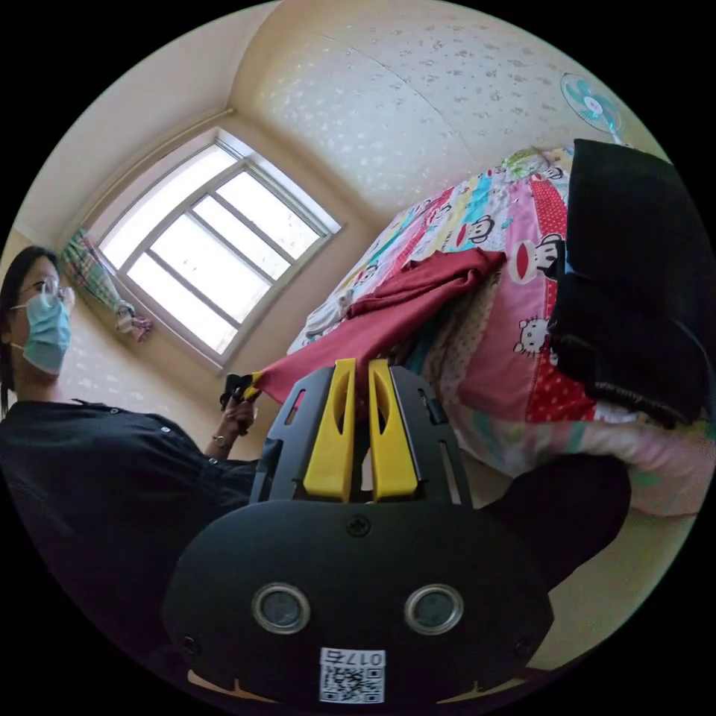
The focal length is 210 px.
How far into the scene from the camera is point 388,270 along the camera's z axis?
100.3 centimetres

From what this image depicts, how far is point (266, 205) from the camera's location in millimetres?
1700

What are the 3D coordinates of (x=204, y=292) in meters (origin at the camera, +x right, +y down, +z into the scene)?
(-1.416, -0.669, 1.542)

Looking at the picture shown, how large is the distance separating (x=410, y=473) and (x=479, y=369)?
13.33 inches

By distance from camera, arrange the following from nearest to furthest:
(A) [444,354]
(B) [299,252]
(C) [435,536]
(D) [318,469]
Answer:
1. (C) [435,536]
2. (D) [318,469]
3. (A) [444,354]
4. (B) [299,252]

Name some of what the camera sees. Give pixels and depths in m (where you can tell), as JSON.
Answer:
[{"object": "bright cartoon sheet", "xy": [522, 298], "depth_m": 0.339}, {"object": "red shirt", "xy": [417, 294]}]

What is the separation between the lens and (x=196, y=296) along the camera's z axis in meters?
1.493

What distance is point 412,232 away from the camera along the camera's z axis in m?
1.117

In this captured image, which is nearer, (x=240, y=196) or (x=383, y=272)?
(x=383, y=272)

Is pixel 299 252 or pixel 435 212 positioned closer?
pixel 435 212

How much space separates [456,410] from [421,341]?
195 millimetres

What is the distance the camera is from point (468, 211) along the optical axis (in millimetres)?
762

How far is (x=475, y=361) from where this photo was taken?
0.351 meters

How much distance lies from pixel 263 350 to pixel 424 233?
1524mm

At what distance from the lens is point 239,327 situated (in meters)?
1.739

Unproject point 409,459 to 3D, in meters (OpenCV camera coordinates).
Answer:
(0.018, 0.032, 0.067)

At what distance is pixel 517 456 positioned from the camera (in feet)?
0.897

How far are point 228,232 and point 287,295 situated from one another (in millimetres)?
940
